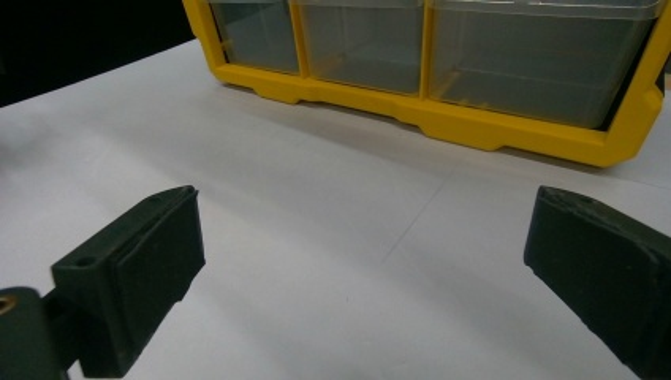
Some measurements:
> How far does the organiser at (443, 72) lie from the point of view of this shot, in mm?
about 247 mm
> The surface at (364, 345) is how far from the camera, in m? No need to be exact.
about 0.15 m
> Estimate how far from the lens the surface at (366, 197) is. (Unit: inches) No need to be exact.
about 9 in
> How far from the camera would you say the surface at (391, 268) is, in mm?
about 179 mm
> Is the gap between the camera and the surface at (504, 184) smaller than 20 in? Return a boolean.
true
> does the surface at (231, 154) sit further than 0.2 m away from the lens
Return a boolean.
true
